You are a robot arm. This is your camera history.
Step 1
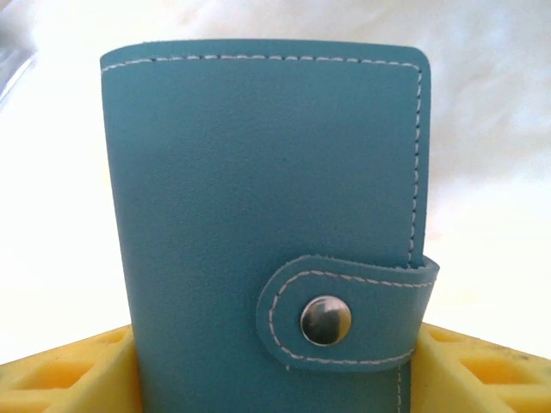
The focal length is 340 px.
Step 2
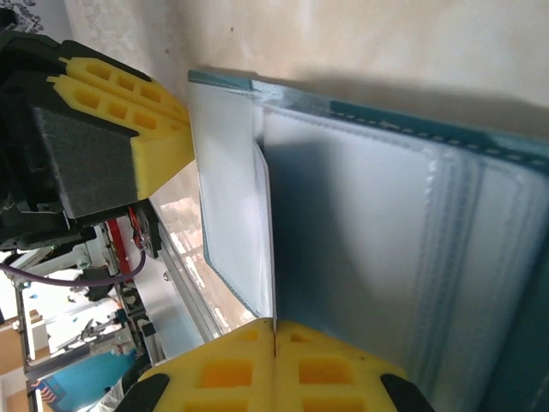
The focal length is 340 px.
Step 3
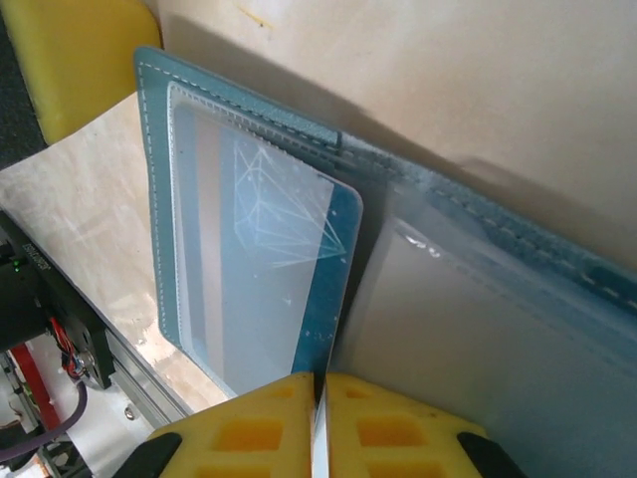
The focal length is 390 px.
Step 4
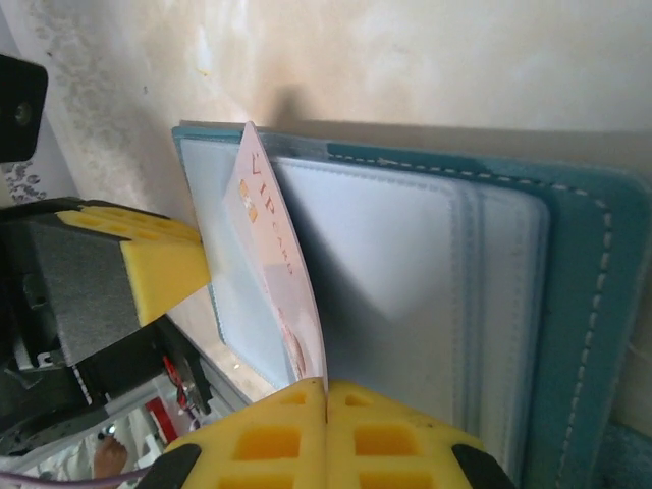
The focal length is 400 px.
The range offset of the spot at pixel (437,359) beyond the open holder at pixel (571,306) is 2.4cm.
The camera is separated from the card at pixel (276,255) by 11.0cm.
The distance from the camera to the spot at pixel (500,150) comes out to 6.1cm.
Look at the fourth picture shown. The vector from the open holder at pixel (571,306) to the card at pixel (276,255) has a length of 7.1cm.
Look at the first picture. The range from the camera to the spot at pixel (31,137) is 16.6cm.
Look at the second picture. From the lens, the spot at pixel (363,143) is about 7.6cm away.
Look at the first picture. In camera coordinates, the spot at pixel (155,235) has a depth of 6.3cm.
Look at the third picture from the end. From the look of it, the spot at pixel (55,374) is 293.0cm from the camera.
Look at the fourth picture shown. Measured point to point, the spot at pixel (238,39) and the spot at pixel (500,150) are 7.8cm apart.
